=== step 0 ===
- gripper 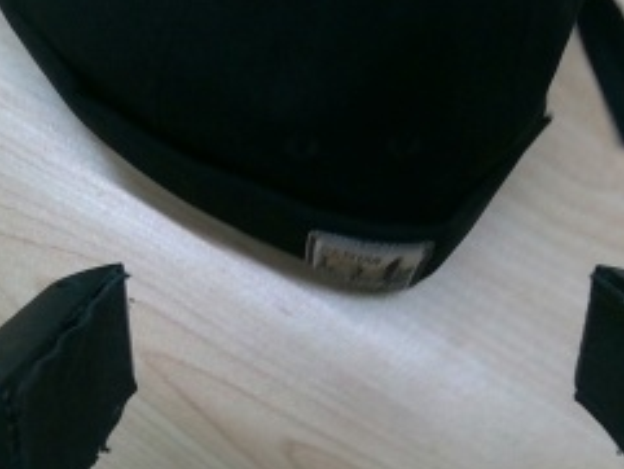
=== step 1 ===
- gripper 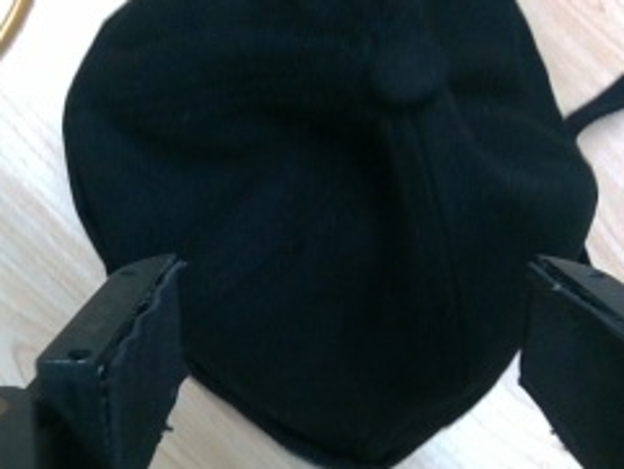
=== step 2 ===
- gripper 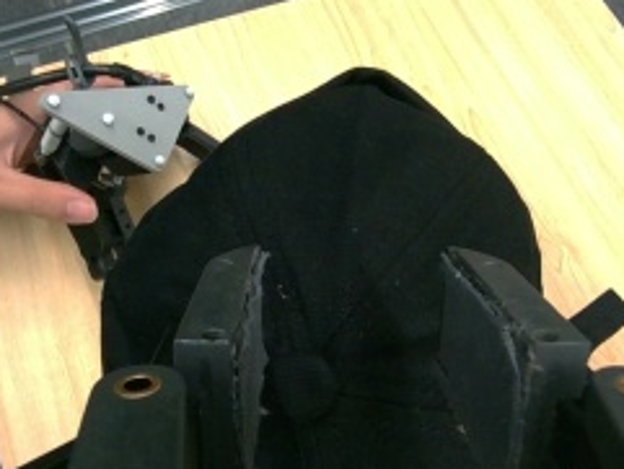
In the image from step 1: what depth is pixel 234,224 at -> Looks like 21.8 centimetres.
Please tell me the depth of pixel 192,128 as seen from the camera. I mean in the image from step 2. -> I'd estimate 41.0 centimetres.
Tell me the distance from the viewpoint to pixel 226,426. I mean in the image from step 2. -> It's roughly 7.4 centimetres from the lens.
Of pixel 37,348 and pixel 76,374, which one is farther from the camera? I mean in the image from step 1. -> Pixel 37,348 is the more distant one.
